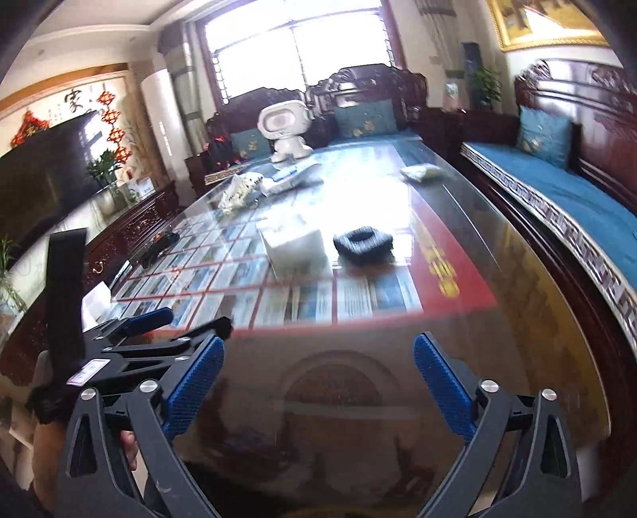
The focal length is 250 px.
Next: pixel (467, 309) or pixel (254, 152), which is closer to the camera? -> Pixel (467, 309) is closest.
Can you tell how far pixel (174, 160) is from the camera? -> The depth is 211.8 centimeters.
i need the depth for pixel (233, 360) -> Around 25.1 centimeters.
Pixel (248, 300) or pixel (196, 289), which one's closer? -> Pixel (248, 300) is closer to the camera.
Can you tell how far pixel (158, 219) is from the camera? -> The depth is 167.9 centimeters.
